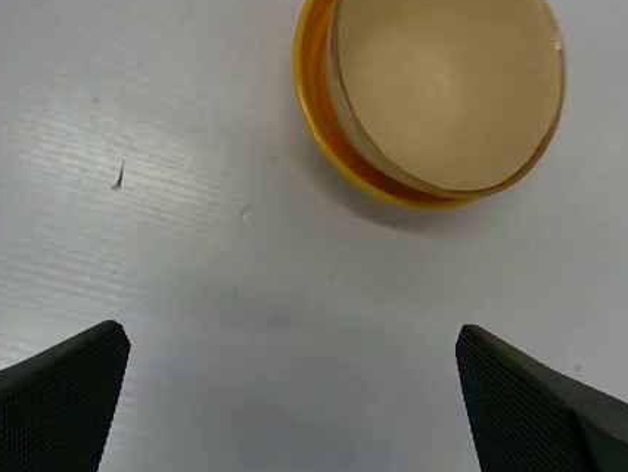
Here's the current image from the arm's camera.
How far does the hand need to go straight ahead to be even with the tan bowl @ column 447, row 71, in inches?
7.2 in
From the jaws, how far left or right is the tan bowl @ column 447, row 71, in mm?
right: 72 mm
